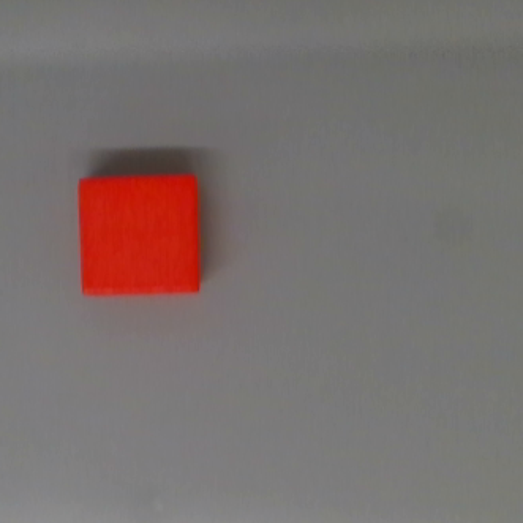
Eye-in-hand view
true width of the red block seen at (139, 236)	4.6 cm
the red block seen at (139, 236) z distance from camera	36.3 cm
